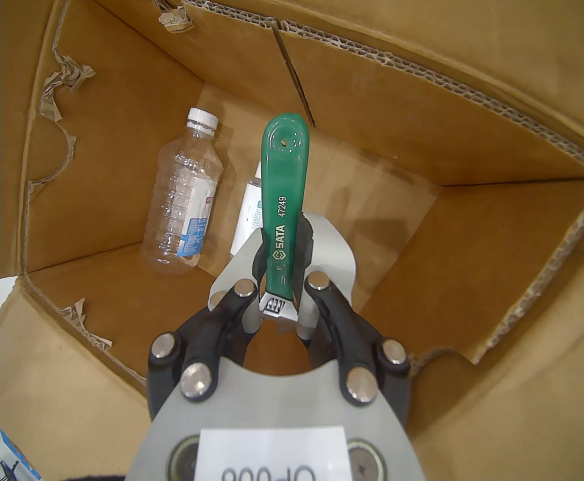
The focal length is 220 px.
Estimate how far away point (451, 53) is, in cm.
6.5
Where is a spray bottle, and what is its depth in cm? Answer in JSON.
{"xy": [246, 204], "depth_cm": 23.3}
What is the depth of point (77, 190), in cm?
18.8
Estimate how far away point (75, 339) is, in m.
0.160
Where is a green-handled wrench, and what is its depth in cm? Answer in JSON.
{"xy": [283, 181], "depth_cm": 10.2}
